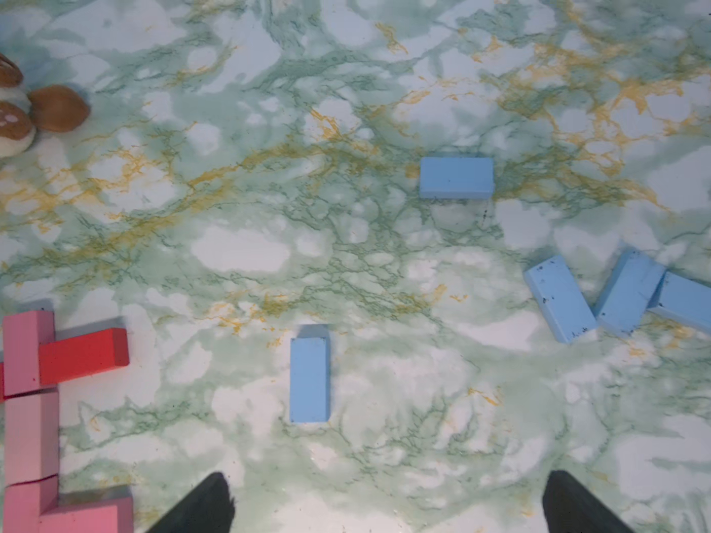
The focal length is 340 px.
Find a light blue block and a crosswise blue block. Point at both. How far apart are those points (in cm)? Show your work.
Light blue block: pixel (686, 302), depth ≈ 26.8 cm
Crosswise blue block: pixel (307, 349), depth ≈ 26.6 cm
Gap across the image ≈ 29.9 cm
Depth gap = 26.8 − 26.6 = 0.2 cm
Total distance = √(gap across the image² + depth gap²) = √(29.9² + 0.2²) = 29.9 cm
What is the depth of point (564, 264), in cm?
27.4
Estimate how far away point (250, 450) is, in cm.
27.0
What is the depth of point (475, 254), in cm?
29.2
